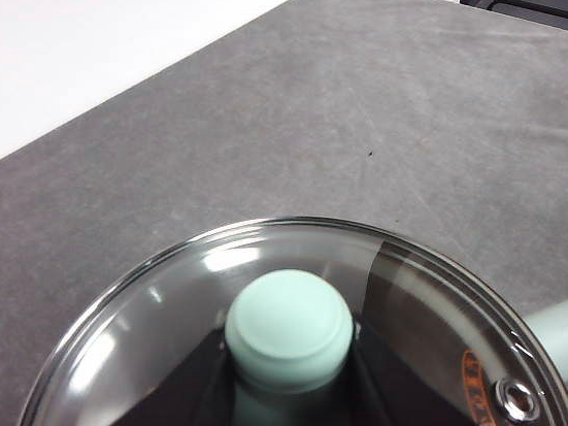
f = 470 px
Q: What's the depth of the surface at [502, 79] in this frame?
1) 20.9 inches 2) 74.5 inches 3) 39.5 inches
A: 1
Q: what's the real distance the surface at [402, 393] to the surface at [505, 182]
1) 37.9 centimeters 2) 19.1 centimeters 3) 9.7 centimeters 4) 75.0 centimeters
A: 1
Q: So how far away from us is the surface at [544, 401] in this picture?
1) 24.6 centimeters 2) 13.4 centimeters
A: 2
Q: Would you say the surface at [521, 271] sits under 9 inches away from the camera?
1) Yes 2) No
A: 2
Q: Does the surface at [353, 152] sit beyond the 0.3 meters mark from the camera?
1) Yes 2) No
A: 1
